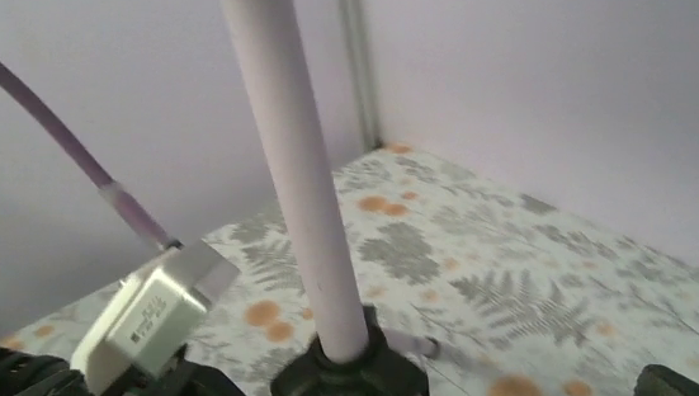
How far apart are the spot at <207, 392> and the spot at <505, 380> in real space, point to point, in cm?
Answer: 34.1 centimeters
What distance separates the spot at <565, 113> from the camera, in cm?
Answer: 62.6 centimeters
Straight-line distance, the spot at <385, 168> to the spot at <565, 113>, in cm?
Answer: 31.0 centimeters
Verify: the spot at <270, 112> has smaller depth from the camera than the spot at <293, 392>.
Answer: Yes
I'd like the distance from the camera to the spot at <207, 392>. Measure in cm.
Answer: 23.3 centimeters
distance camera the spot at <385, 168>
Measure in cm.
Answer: 86.3 centimeters
